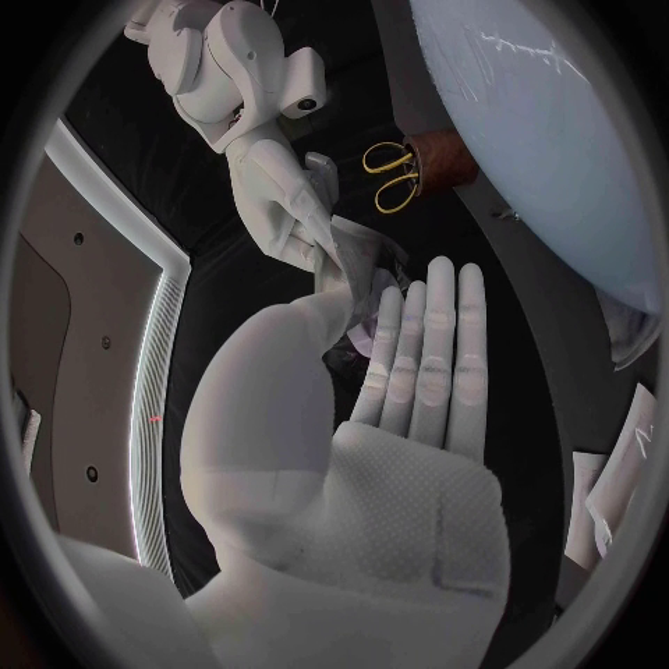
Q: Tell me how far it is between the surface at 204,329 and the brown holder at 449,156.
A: about 50.8 inches
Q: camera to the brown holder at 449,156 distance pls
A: about 8.2 inches
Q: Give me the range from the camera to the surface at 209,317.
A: about 40.3 inches
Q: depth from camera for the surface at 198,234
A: about 47.0 inches
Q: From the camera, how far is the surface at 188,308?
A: about 46.4 inches
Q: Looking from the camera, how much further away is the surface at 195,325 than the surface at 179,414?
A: about 6.6 inches
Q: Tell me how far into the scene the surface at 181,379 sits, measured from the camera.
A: about 38.6 inches
